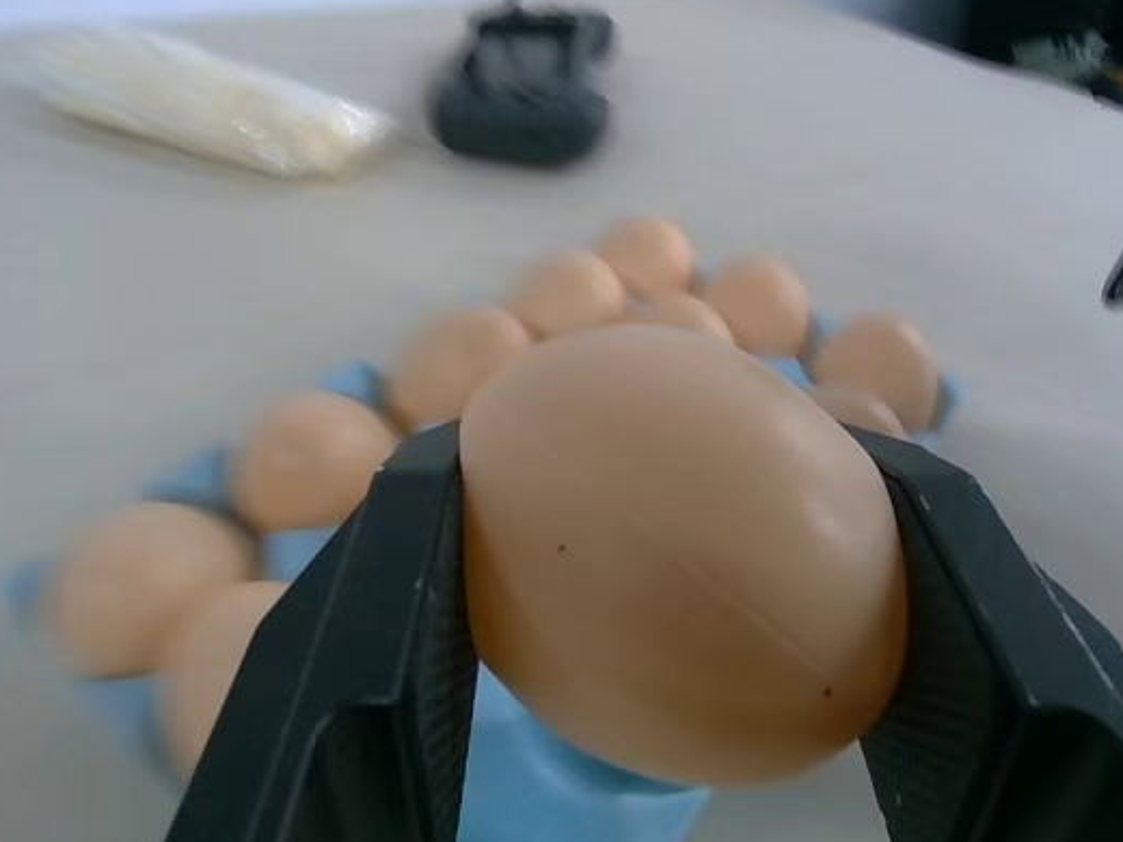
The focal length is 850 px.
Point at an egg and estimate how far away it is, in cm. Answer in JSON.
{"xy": [685, 562], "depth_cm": 7.0}
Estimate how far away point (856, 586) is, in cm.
7.0
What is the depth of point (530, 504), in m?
0.08
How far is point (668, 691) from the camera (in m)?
0.07
